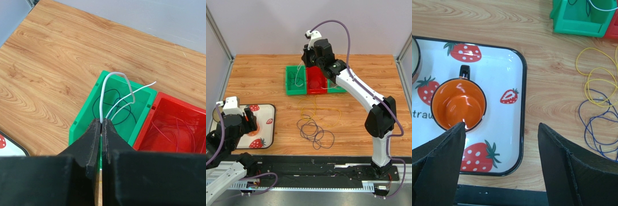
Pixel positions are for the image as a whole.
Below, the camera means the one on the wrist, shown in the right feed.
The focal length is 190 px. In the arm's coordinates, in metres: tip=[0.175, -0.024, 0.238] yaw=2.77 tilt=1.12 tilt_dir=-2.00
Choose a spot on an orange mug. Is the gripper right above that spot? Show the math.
Orange mug: at (458, 105)
Going straight down, the gripper lands at: (488, 141)
Offset right in the image ≈ -0.064 m
Offset up in the image ≈ 0.070 m
Image right, in the arm's axes = (cos(yaw), sin(yaw)) = (cos(2.77), sin(2.77)) = (-0.932, 0.363)
Image up, in the arm's axes = (-sin(yaw), cos(yaw)) = (-0.363, -0.932)
Move = offset right × image right + offset up × image up = -0.064 × (-0.932, 0.363) + 0.070 × (-0.363, -0.932) = (0.034, -0.088) m
Target = tip + move = (0.175, -0.024) + (0.034, -0.088) = (0.209, -0.112) m
Distance to move = √(0.034² + (-0.088)²) = 0.094 m
Lined up (within 0.02 m)? 0.094 ≥ 0.02, so no
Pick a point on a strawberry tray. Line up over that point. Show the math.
Strawberry tray: at (519, 107)
Going straight down, the gripper lands at: (488, 141)
Offset right in the image ≈ 0.061 m
Offset up in the image ≈ 0.072 m
Image right, in the arm's axes = (cos(yaw), sin(yaw)) = (cos(2.77), sin(2.77)) = (-0.932, 0.363)
Image up, in the arm's axes = (-sin(yaw), cos(yaw)) = (-0.363, -0.932)
Move = offset right × image right + offset up × image up = 0.061 × (-0.932, 0.363) + 0.072 × (-0.363, -0.932) = (-0.083, -0.045) m
Target = tip + move = (0.175, -0.024) + (-0.083, -0.045) = (0.092, -0.069) m
Distance to move = √((-0.083)² + (-0.045)²) = 0.094 m
Lined up before the move (within 0.02 m)? 0.094 ≥ 0.02, so no
